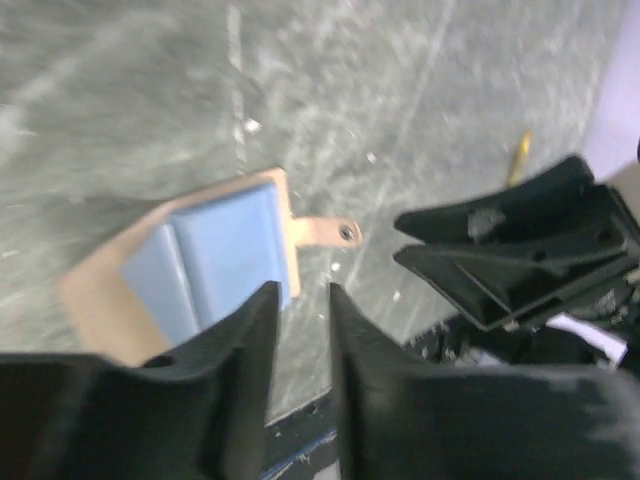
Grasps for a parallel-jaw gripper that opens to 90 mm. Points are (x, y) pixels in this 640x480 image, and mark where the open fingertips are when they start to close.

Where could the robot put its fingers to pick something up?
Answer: [[321, 254], [322, 204]]

